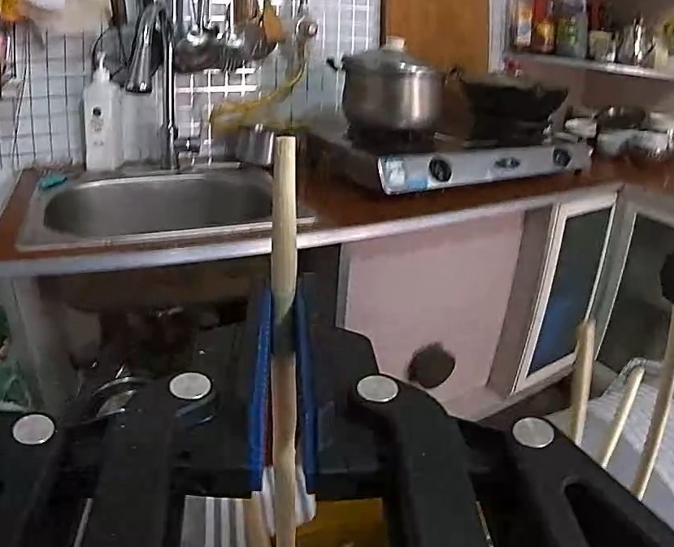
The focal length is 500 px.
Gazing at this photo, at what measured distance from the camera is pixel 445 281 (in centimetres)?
113.3

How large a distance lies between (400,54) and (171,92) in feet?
1.732

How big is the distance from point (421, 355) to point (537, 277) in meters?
0.354

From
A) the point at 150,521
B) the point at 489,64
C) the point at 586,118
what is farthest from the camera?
the point at 586,118

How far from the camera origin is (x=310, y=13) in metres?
1.212

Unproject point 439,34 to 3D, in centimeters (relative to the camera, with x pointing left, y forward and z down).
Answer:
(-33.6, 141.3, -72.5)

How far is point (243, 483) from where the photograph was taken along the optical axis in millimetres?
71

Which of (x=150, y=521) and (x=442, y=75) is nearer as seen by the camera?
(x=150, y=521)

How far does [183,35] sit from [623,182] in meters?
1.229

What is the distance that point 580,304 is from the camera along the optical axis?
4.552 feet

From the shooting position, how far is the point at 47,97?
1.022 metres

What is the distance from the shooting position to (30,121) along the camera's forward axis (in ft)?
3.371

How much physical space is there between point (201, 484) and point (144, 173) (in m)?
1.113

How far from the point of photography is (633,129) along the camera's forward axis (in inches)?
59.21

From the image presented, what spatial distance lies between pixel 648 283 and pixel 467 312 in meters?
0.576

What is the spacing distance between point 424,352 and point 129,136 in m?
0.893

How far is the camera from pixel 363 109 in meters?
1.057

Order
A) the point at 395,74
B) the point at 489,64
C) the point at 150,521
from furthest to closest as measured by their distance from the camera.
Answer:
the point at 489,64, the point at 395,74, the point at 150,521

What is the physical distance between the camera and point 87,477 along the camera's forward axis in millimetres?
69

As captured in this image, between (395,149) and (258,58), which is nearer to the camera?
(395,149)

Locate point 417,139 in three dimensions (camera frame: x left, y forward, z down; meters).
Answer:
(-0.188, 1.112, -0.301)

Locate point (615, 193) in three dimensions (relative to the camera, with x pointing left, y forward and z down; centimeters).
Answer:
(-79.6, 125.9, -18.4)

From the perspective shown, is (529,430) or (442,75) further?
(442,75)
